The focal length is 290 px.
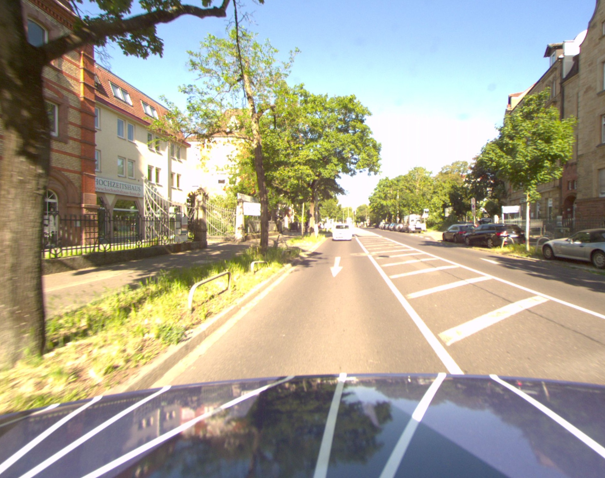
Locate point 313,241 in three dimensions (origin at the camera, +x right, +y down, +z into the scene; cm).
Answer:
(99, 15, 2199)

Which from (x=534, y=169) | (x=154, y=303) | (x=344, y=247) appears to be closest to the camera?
(x=154, y=303)

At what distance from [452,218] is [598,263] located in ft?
133

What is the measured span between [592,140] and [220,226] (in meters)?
27.5

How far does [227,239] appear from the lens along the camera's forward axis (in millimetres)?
20664

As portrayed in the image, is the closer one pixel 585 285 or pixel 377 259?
pixel 585 285

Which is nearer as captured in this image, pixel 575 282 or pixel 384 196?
pixel 575 282

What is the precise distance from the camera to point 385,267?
11.3 m

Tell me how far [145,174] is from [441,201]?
46.0 meters

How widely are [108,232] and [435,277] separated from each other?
10.0 metres

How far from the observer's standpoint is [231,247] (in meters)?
16.8

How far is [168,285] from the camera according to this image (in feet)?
20.6

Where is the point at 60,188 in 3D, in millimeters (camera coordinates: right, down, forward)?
(-10852, -2372, 15121)

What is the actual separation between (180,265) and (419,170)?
61.8 m

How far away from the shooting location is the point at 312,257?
47.8ft

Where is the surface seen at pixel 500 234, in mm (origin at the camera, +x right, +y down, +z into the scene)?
(11433, -252, 15389)

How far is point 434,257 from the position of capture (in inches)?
567

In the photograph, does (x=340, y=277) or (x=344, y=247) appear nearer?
(x=340, y=277)

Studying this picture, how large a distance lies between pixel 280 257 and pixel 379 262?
14.4 feet

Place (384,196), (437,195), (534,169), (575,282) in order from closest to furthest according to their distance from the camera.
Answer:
1. (575,282)
2. (534,169)
3. (437,195)
4. (384,196)

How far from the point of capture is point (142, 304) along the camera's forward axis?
522 centimetres

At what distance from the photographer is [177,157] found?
108 feet

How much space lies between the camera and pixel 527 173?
12104 millimetres
